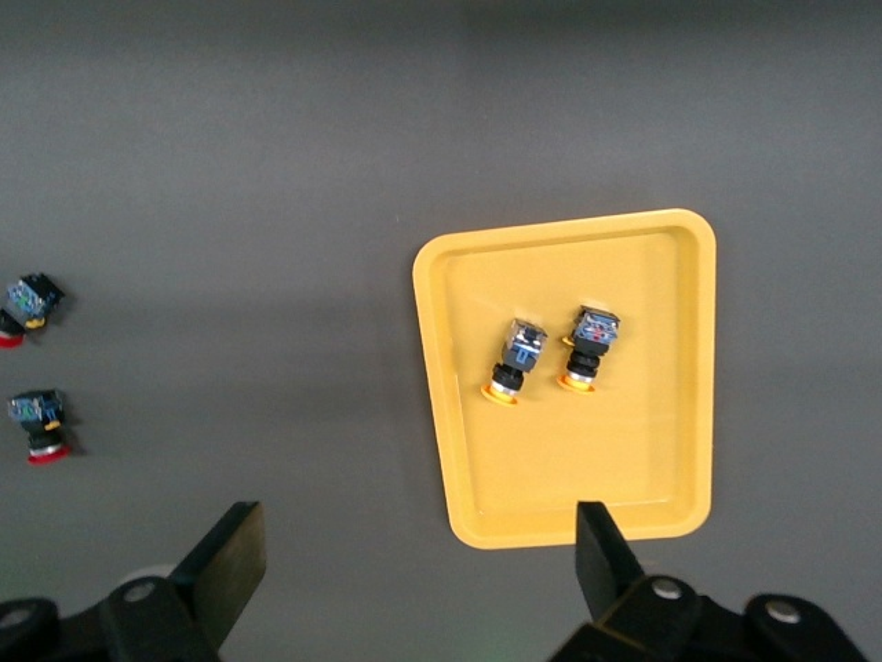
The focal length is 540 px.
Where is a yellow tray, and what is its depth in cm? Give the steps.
Pixel: (626, 447)
Opposite edges: (431, 399), (713, 368)
Size in pixels = √((713 − 431)² + (399 − 368)²) = 284 px
Real size ≈ 26.8 cm
Distance from the camera = focal length × real size / size in pixels = 540 × 26.8 / 284 = 51.0 cm
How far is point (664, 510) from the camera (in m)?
0.560
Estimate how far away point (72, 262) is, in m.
0.535
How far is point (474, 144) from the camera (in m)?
0.475
